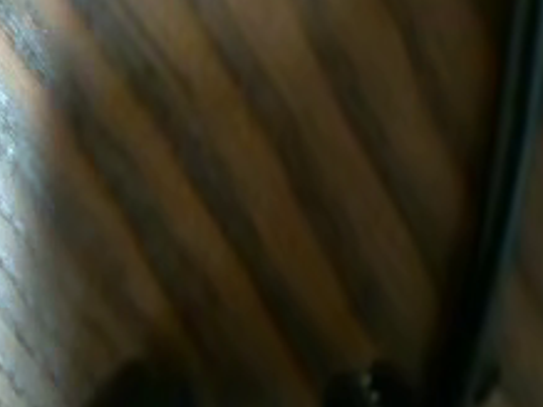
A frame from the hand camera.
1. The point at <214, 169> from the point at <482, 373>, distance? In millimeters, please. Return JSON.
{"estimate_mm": 45}
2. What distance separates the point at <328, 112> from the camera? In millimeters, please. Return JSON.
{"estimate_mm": 93}
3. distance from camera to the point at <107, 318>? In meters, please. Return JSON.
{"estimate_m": 0.097}
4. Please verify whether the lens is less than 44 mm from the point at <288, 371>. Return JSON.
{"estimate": false}
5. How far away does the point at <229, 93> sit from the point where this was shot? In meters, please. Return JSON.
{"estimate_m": 0.090}
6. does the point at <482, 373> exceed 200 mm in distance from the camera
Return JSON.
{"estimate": false}
